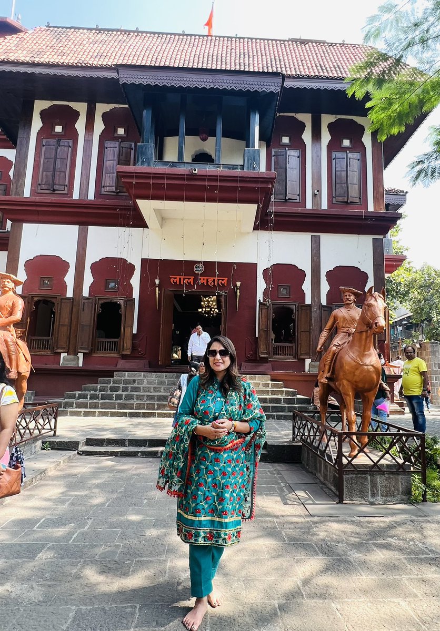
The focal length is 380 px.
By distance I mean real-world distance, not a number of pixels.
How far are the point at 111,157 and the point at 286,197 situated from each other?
19.2 feet

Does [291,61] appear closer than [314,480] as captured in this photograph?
No

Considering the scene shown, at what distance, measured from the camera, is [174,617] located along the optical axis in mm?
2238

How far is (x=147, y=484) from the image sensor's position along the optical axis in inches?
187

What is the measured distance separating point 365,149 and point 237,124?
4416 mm

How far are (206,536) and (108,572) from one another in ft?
3.38

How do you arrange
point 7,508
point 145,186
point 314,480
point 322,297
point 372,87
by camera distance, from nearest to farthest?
point 7,508 < point 314,480 < point 372,87 < point 145,186 < point 322,297

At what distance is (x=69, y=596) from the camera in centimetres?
243

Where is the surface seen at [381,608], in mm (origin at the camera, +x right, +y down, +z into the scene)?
(1009, 1833, 2363)

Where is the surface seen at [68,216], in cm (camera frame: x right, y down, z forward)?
(-480, -315, 1198)

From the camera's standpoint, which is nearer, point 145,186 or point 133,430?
point 133,430

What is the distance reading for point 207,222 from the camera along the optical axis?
476 inches

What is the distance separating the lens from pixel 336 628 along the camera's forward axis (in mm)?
2180

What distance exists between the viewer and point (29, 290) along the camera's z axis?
11.8 metres

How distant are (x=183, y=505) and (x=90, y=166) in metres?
12.4

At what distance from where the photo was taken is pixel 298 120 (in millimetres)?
12875

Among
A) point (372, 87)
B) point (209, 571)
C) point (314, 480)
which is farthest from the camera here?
point (372, 87)

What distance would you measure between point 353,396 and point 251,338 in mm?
6503

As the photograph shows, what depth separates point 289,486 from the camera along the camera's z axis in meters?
4.81

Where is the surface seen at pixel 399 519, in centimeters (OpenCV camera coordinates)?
(181, 206, 381)

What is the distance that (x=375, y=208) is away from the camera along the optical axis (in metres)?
12.4

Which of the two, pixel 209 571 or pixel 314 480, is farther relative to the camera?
pixel 314 480

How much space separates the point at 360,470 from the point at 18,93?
1434cm
